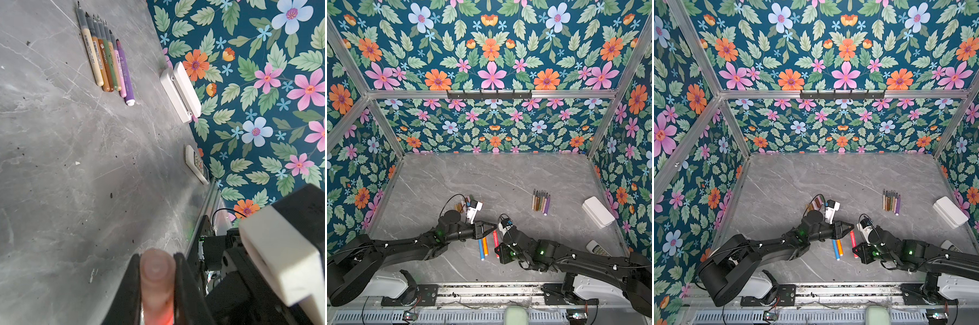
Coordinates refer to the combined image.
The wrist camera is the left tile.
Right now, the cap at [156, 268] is 1.6 cm from the gripper tips.
